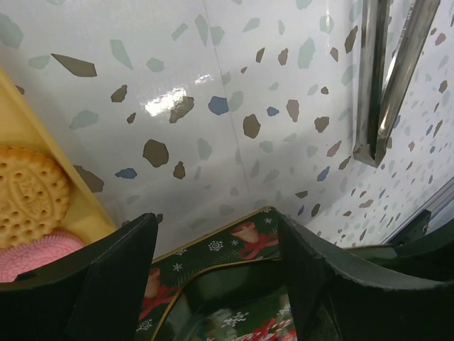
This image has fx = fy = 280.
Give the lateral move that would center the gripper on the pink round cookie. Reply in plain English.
About 4 in to the left, I think.
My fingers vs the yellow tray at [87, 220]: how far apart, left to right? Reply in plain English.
Looks like 3 in to the left.
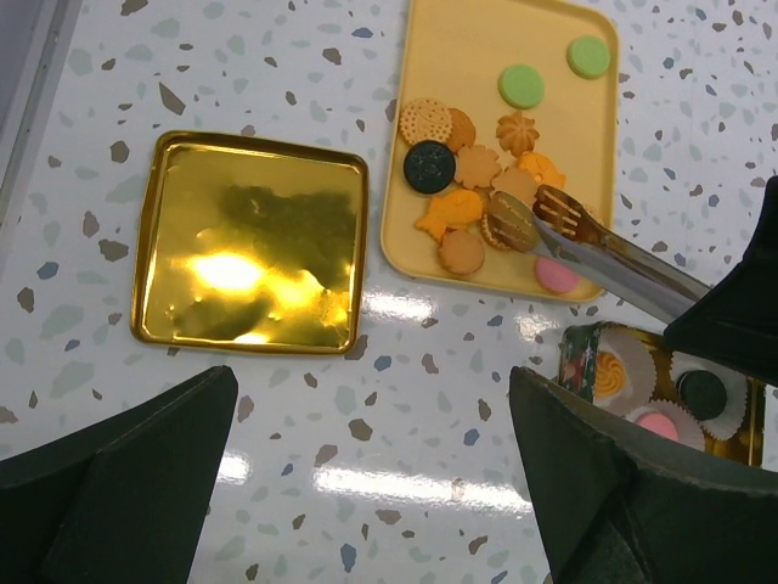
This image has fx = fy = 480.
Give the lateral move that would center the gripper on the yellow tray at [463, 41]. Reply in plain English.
About 3 in to the right, I think.
